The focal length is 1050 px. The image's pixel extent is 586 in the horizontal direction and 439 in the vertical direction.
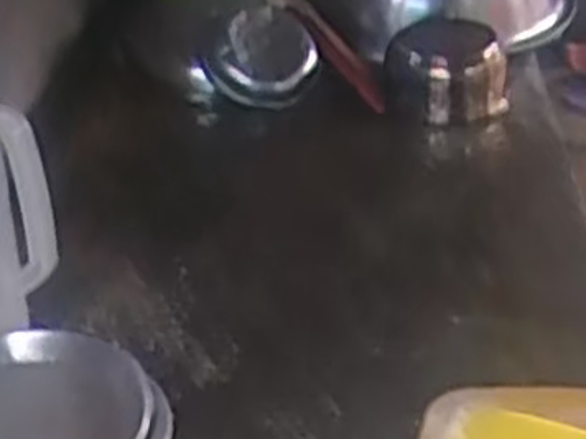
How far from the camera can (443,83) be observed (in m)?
1.341

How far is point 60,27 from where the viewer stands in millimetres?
1484

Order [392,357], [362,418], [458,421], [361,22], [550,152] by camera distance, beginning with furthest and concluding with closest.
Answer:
[361,22] > [550,152] > [392,357] > [362,418] > [458,421]

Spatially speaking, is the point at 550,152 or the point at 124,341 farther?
the point at 550,152

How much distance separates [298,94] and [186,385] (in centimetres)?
60.8

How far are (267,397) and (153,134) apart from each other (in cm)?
57.8

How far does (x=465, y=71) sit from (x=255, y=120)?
29.3 cm

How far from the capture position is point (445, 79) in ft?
4.402

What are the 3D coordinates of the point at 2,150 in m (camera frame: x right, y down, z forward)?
(-0.232, -0.055, 0.841)

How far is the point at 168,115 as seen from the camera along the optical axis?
4.781ft

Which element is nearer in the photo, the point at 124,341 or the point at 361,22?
the point at 124,341

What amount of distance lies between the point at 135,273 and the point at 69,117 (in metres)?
0.411

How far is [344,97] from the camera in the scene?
1406mm

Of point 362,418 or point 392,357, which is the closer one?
point 362,418

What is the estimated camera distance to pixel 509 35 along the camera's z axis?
1.556 m

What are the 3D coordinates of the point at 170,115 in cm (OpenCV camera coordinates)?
(-16.9, -14.3, 145.4)

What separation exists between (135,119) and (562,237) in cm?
60.9

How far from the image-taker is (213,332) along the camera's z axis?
3.107 feet

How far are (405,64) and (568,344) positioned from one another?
52.1 cm

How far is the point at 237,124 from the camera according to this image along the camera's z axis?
4.791ft

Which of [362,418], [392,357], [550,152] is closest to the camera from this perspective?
[362,418]

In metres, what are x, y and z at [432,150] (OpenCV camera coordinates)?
(0.171, -0.085, 1.304)

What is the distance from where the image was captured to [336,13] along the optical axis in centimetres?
160.9
